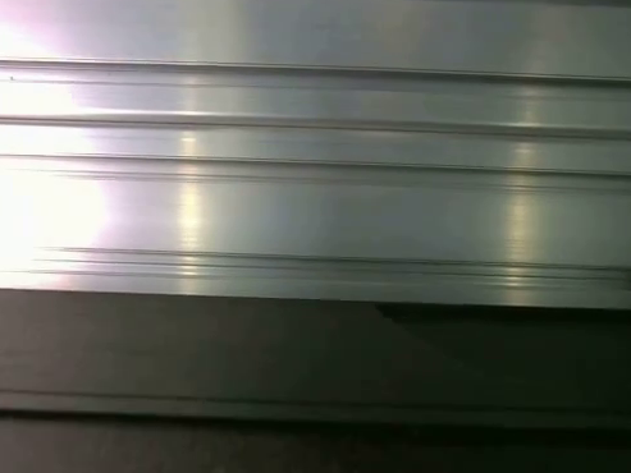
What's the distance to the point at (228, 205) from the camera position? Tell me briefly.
Approximately 240 mm.
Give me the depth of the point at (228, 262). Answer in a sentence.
It's roughly 251 mm from the lens.
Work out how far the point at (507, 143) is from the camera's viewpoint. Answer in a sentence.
The depth is 235 mm.
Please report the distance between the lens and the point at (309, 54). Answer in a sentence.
It's 224 mm away.
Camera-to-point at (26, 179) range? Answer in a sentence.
It's roughly 238 mm from the lens.
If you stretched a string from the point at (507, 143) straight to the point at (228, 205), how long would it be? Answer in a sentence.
They're about 132 mm apart.
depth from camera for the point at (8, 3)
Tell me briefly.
Around 226 mm.
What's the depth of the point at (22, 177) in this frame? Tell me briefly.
238 mm.
